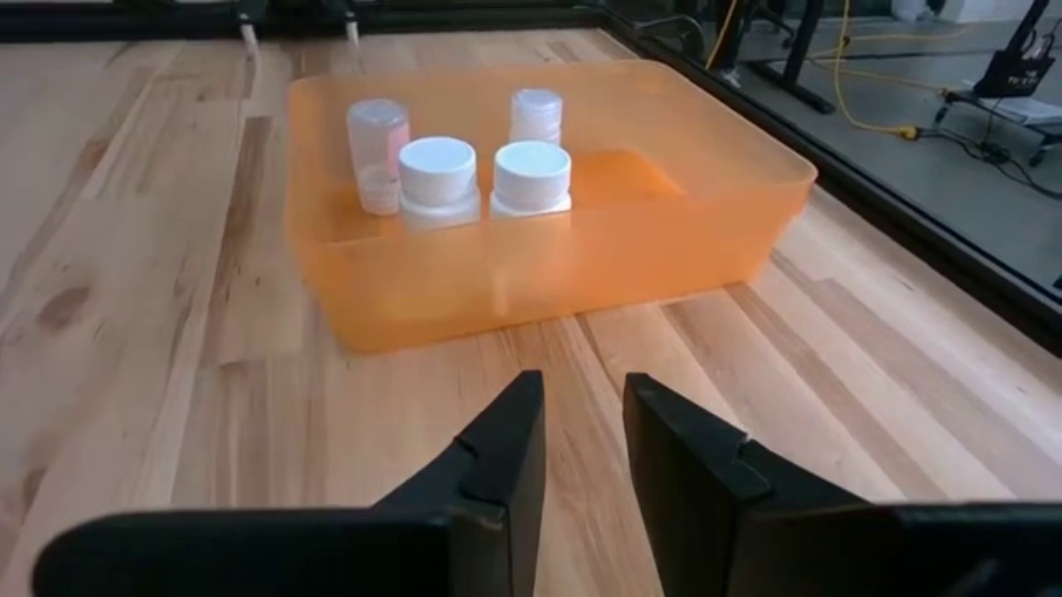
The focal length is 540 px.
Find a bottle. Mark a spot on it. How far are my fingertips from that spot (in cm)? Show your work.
Where the fingertips would meet: at (591, 393), depth ≈ 10.9 cm
Bottle: at (377, 118), depth ≈ 29.4 cm
Ahead = object depth − fingertip depth = 29.4 − 10.9 = 18.5 cm
Right of the fingertips ≈ -9.9 cm
Down from the fingertips ≈ -11.9 cm
Straight-line distance = √(ahead² + right² + down²) = √(18.5² + (-9.9)² + (-11.9)²) = 24.1 cm
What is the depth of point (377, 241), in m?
0.204
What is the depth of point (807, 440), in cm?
22.7
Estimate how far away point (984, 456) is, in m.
0.226
